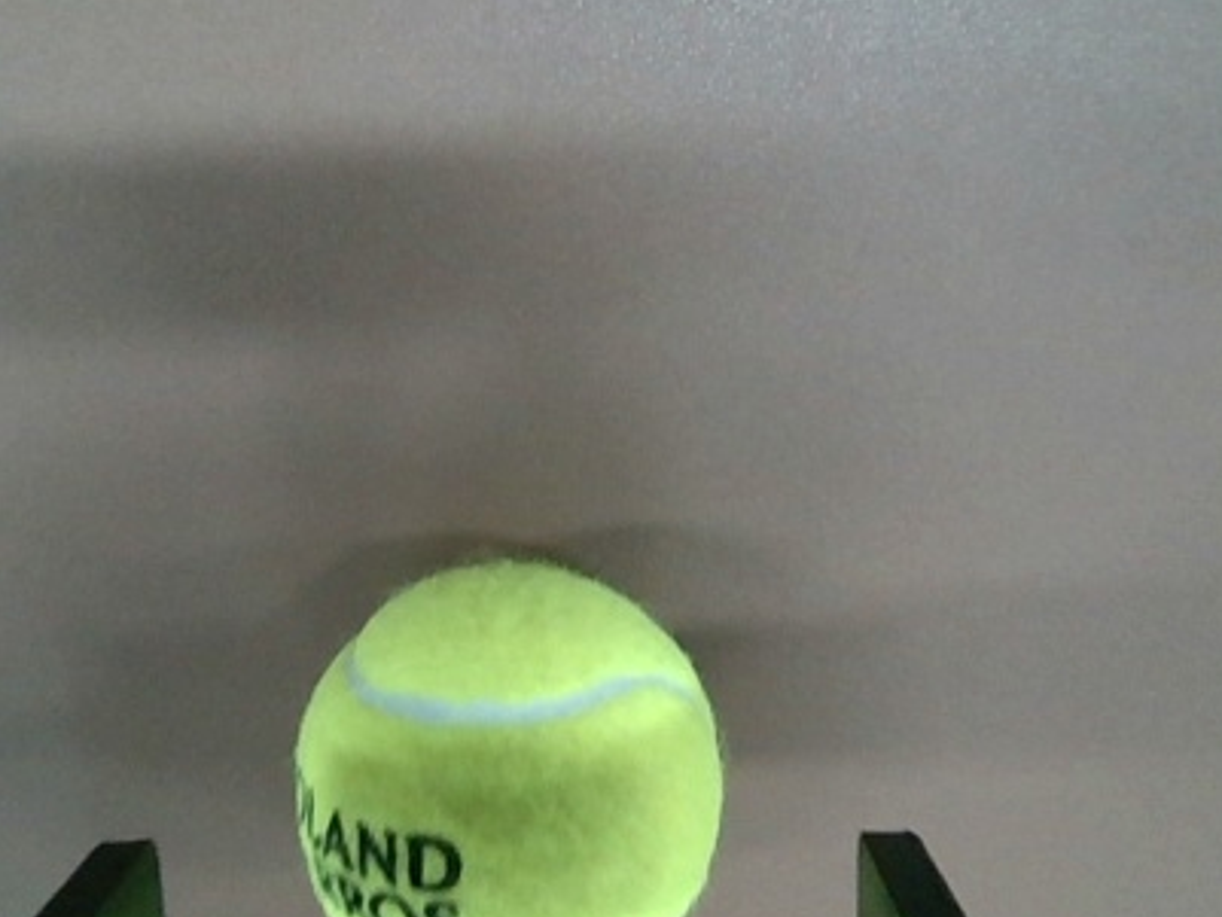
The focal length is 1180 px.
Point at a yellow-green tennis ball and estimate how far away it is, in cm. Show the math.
Pixel: (510, 772)
Edge pixels: (300, 784), (720, 784)
Apparent size = 720 - 300 = 420 px
True size: about 6.4 cm
Depth = focal length * true size / apparent size = 1180 * 6.4 / 420 = 18.0 cm
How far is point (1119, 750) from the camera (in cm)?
22.3
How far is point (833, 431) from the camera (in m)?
0.205
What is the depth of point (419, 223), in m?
0.194
